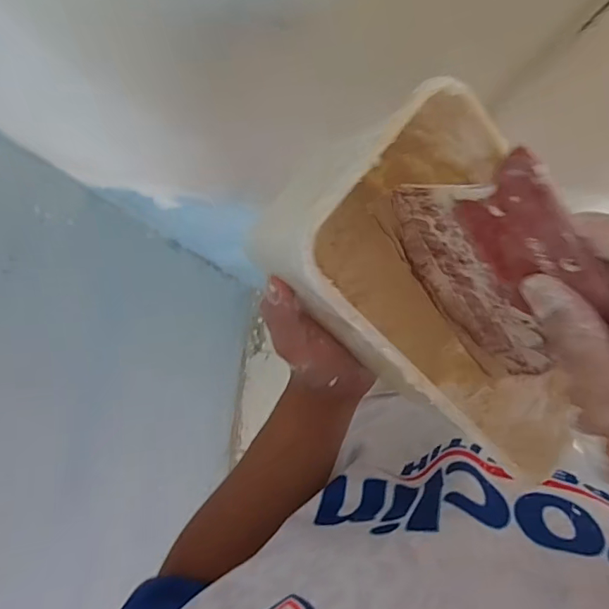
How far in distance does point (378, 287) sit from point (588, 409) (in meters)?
0.186

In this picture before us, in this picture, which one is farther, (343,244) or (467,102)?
(343,244)

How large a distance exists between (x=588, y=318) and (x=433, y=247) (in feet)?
0.270

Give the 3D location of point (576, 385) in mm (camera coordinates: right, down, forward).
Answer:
(108, 32, 180)

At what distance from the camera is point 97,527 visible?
2.006ft

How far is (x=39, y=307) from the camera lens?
587 millimetres

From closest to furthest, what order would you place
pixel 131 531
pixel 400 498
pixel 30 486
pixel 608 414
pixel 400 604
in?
1. pixel 608 414
2. pixel 400 604
3. pixel 400 498
4. pixel 30 486
5. pixel 131 531

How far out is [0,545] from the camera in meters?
0.497

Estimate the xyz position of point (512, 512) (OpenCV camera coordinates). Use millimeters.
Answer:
(128, 127, 283)

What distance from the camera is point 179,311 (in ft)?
2.574

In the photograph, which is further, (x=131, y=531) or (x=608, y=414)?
(x=131, y=531)

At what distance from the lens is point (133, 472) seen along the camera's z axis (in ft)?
2.183

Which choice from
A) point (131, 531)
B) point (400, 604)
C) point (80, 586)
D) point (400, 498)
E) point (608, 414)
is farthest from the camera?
point (131, 531)

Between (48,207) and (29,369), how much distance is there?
0.708ft

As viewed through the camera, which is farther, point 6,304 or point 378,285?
point 6,304

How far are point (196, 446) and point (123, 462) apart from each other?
0.123 m

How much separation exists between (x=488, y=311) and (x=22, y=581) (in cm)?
55.3

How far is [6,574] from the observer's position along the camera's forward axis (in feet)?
1.669

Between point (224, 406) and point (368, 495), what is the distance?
50.6cm

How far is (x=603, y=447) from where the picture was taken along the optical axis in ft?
0.562

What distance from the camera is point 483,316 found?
0.244 metres

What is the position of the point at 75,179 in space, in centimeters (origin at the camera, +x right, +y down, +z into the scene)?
(-30.2, -16.8, 68.3)

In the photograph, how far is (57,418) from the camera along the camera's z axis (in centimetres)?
57.7
